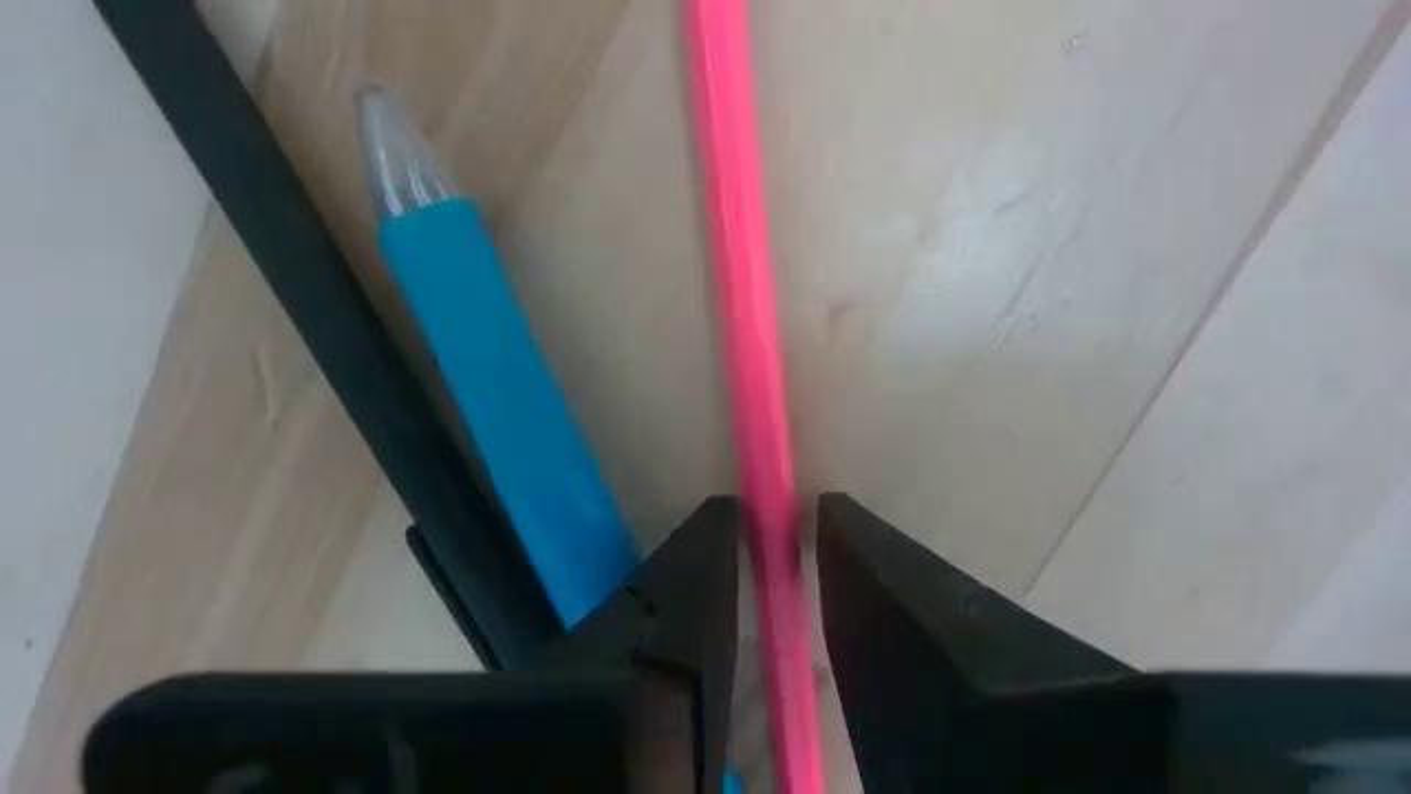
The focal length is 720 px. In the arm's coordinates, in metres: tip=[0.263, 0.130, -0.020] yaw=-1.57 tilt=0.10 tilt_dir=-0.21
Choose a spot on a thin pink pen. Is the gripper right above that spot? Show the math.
Thin pink pen: at (746, 331)
Spot straight below the gripper: (776, 524)
Gap right in the image ≈ -0.005 m
Gap up in the image ≈ 0.031 m
Image right, in the arm's axes = (cos(yaw), sin(yaw)) = (cos(-1.57), sin(-1.57)) = (0.001, -1.000)
Image up, in the arm's axes = (-sin(yaw), cos(yaw)) = (1.000, 0.001)
Move = gap right × image right + gap up × image up = -0.005 × (0.001, -1.000) + 0.031 × (1.000, 0.001) = (0.031, 0.005) m
New position = tip + move = (0.263, 0.130) + (0.031, 0.005) = (0.294, 0.135) m
Distance to move = √(0.031² + 0.005²) = 0.031 m
Lined up (within 0.02 m)? 0.031 ≥ 0.02, so no
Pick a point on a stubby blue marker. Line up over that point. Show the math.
Stubby blue marker: at (486, 409)
Spot straight below the gripper: (776, 524)
Gap right in the image ≈ -0.037 m
Gap up in the image ≈ 0.023 m
Image right, in the arm's axes = (cos(yaw), sin(yaw)) = (cos(-1.57), sin(-1.57)) = (0.001, -1.000)
Image up, in the arm's axes = (-sin(yaw), cos(yaw)) = (1.000, 0.001)
Move = gap right × image right + gap up × image up = -0.037 × (0.001, -1.000) + 0.023 × (1.000, 0.001) = (0.023, 0.037) m
New position = tip + move = (0.263, 0.130) + (0.023, 0.037) = (0.286, 0.167) m
Distance to move = √(0.023² + 0.037²) = 0.044 m
Lined up already (within 0.02 m)? 0.044 ≥ 0.02, so no
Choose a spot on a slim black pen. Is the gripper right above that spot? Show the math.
Slim black pen: at (287, 287)
Spot straight below the gripper: (776, 524)
Gap right in the image ≈ -0.062 m
Gap up in the image ≈ 0.038 m
Image right, in the arm's axes = (cos(yaw), sin(yaw)) = (cos(-1.57), sin(-1.57)) = (0.001, -1.000)
Image up, in the arm's axes = (-sin(yaw), cos(yaw)) = (1.000, 0.001)
Move = gap right × image right + gap up × image up = -0.062 × (0.001, -1.000) + 0.038 × (1.000, 0.001) = (0.038, 0.062) m
New position = tip + move = (0.263, 0.130) + (0.038, 0.062) = (0.301, 0.192) m
Distance to move = √(0.038² + 0.062²) = 0.073 m
Lined up (within 0.02 m)? 0.073 ≥ 0.02, so no
